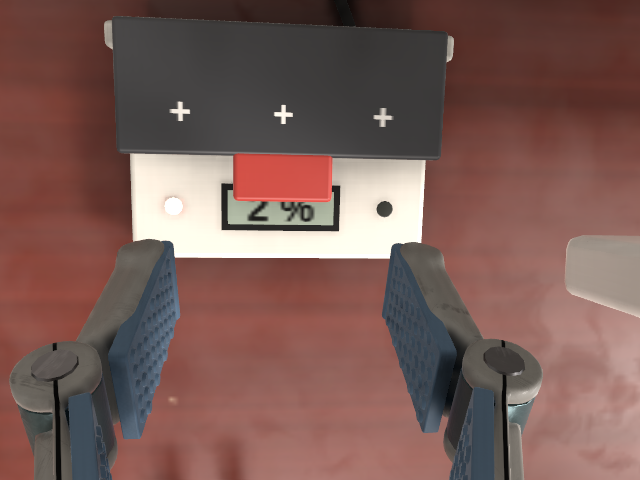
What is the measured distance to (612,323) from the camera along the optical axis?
315 millimetres

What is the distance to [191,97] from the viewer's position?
0.663ft

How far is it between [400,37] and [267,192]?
0.264 feet

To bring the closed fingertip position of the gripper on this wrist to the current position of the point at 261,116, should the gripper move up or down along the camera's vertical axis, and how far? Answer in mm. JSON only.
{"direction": "up", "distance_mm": 65}

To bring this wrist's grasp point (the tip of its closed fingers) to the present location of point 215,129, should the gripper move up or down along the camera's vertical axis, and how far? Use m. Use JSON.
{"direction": "up", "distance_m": 0.060}

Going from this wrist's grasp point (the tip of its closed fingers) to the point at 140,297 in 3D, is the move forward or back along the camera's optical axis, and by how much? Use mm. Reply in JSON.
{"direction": "back", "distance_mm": 21}

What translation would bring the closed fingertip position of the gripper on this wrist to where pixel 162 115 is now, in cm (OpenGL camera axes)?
(-5.2, 6.5, -6.7)

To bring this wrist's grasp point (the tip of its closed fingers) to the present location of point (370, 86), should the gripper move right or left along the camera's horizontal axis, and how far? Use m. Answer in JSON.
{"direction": "right", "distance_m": 0.029}

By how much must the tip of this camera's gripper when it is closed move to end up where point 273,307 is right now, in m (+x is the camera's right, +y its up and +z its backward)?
(-0.017, -0.021, -0.159)

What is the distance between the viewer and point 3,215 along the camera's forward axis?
273 millimetres

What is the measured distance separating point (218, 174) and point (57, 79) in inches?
4.00

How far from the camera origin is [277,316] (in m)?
0.29

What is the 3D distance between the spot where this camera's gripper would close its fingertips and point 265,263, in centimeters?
15.6

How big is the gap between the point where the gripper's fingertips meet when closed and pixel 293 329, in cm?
16.6

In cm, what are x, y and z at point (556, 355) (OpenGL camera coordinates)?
(14.2, -6.9, -31.5)

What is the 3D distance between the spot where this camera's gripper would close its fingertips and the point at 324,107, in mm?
100

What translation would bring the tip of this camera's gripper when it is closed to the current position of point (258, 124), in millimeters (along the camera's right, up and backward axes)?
(-15, 62, -71)

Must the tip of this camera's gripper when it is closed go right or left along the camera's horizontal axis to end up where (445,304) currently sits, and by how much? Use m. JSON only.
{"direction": "right", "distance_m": 0.037}

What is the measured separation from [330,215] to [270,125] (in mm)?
61

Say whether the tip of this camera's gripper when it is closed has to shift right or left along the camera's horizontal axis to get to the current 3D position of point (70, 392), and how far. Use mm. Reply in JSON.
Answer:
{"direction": "left", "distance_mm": 33}
